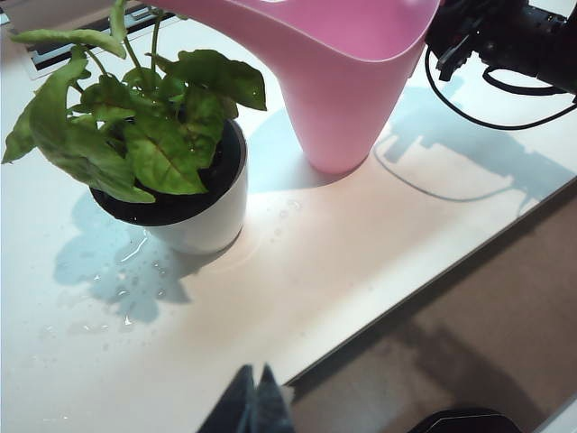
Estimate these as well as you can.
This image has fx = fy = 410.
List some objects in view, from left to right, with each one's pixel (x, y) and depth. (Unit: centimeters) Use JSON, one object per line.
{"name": "potted green plant", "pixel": [160, 147], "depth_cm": 26.1}
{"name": "pink watering can", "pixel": [342, 68], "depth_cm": 31.5}

